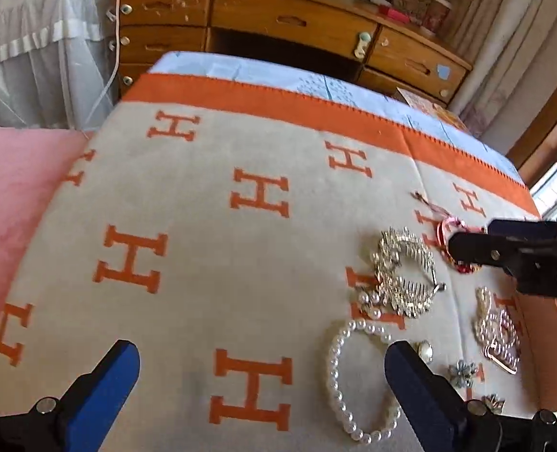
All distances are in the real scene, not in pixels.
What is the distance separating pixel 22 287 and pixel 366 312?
24.2 cm

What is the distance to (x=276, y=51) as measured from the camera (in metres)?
0.867

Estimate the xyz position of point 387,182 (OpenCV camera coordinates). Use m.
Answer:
(0.109, -0.045, 0.281)

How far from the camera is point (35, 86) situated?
75.5 centimetres

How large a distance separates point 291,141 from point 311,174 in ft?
0.154

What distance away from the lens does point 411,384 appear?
83 millimetres

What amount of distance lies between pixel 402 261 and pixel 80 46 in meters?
1.111

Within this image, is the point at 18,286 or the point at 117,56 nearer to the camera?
the point at 18,286

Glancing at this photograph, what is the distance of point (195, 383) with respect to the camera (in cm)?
14.2

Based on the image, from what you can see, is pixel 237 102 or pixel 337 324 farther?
pixel 237 102

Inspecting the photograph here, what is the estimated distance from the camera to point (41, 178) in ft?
1.118

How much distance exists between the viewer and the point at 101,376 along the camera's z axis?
0.074 meters

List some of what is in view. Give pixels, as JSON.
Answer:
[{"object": "pearl bracelet", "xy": [356, 382]}]

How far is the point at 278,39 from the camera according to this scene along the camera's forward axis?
82.0cm

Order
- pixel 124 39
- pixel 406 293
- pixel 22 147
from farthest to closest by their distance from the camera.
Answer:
1. pixel 124 39
2. pixel 22 147
3. pixel 406 293

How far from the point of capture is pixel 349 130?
0.320 meters

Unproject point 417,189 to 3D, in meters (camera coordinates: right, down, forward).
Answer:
(0.148, -0.042, 0.290)

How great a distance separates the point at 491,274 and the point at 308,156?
0.742 ft
